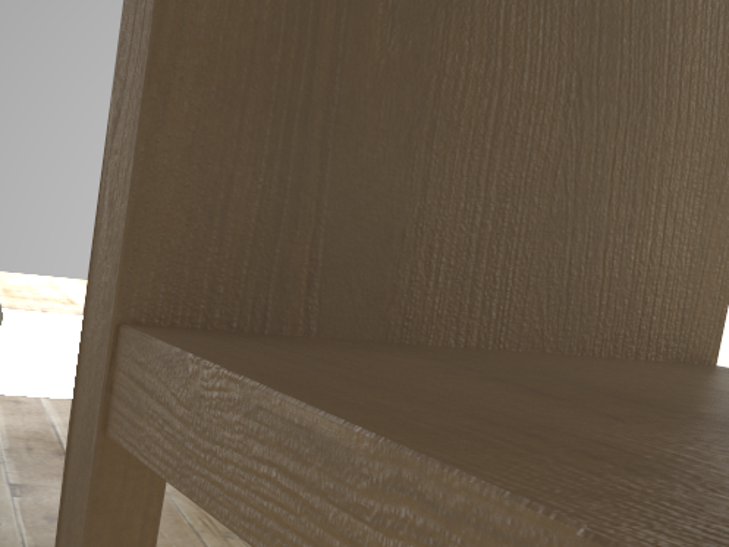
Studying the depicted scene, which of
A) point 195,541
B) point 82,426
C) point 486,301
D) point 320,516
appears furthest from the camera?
point 195,541

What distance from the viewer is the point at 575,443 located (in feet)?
1.16

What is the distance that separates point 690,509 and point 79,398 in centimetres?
38

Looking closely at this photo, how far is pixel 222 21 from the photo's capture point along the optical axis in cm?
56

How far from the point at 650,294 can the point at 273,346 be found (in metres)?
0.25

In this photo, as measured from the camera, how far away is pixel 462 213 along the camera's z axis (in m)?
0.63

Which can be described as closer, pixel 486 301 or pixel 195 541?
pixel 486 301

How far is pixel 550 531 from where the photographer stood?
10.0 inches

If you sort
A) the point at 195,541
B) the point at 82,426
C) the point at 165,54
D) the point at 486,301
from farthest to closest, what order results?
the point at 195,541, the point at 486,301, the point at 82,426, the point at 165,54

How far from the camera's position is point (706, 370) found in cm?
68

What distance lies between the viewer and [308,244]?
599 millimetres

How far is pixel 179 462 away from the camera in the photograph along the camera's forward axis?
472mm

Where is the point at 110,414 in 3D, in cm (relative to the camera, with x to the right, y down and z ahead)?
(-11, 6, 57)

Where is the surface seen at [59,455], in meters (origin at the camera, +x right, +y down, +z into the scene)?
(-0.58, 0.35, 2.52)

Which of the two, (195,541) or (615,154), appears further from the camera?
(195,541)

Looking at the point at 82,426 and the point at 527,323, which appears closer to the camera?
the point at 82,426

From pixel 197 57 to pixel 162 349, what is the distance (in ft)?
0.43

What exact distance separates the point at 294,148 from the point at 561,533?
36 centimetres

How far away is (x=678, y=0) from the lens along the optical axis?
684 mm

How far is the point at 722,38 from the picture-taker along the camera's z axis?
2.29 ft

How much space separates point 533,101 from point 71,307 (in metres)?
5.57

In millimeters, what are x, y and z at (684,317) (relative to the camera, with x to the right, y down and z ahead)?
(178, 24, 714)

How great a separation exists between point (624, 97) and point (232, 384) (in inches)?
12.8
